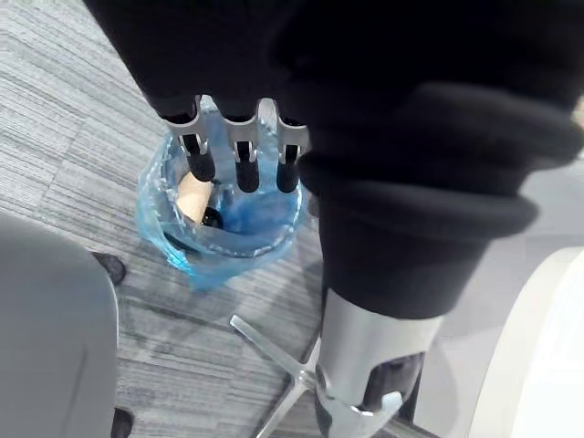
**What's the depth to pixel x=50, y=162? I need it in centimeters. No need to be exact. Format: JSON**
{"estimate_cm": 47}

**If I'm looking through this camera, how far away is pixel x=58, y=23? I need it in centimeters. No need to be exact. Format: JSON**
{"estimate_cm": 49}

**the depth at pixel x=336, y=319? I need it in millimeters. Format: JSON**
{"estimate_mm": 70}

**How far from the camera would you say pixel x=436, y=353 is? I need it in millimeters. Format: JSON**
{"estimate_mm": 938}

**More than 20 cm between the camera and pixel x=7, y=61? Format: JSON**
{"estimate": true}

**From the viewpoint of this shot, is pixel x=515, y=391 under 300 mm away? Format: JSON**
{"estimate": true}

